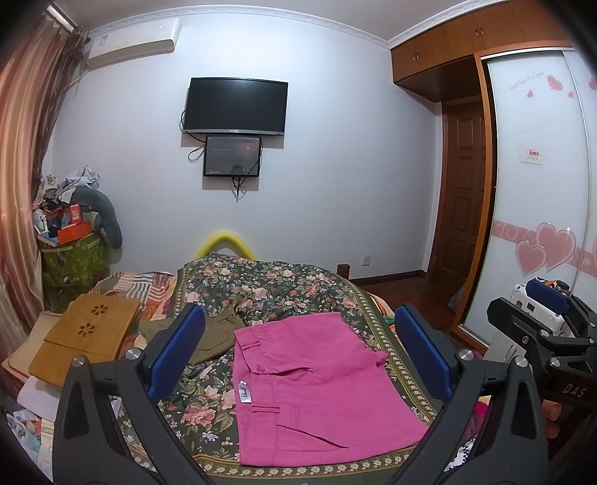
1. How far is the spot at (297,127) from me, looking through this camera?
about 5.3ft
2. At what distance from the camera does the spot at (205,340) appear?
about 1.9ft
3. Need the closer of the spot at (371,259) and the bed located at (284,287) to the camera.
the bed located at (284,287)
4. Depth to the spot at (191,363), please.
about 1.7ft
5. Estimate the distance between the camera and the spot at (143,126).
about 4.1ft
